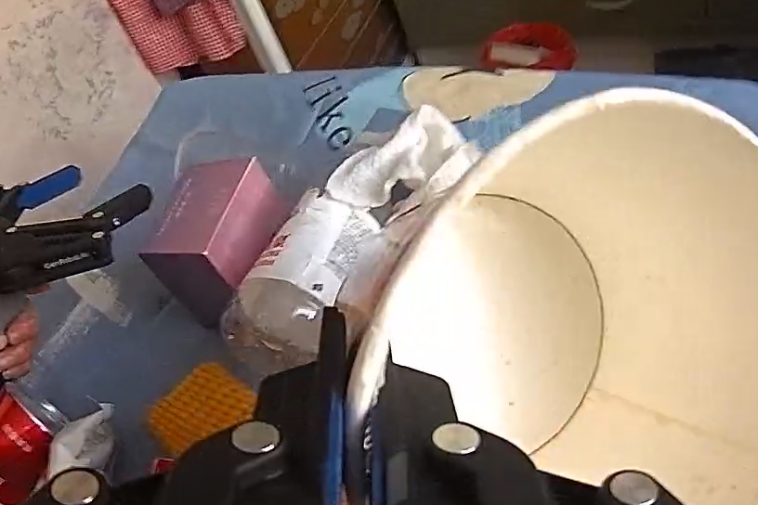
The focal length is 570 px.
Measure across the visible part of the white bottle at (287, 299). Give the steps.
Real span ≈ 10.3 cm
Edge pixels: (252, 369), (338, 200)
Span in pixels = √((338 - 252)² + (369 - 200)²) = 190 px
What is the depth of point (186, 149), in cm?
52.4
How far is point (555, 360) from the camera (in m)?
0.168
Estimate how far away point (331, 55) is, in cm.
139.8
